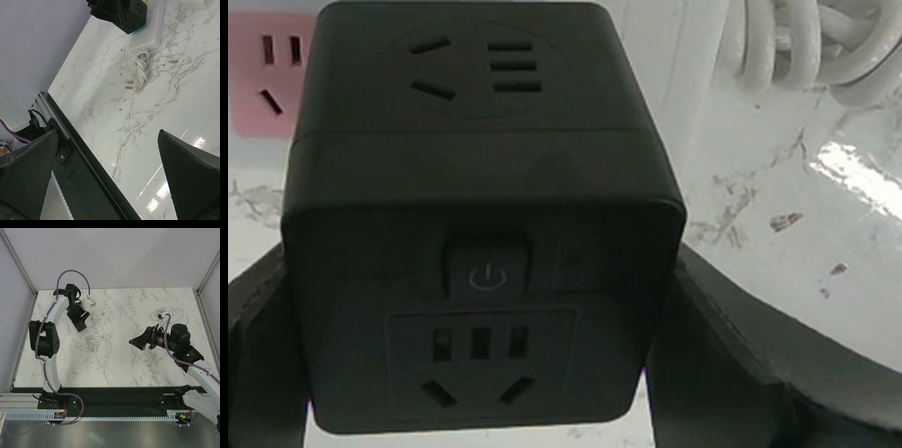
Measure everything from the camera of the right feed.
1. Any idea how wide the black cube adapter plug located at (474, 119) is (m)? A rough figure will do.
0.06 m
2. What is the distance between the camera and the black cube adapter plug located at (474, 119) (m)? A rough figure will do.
0.12 m
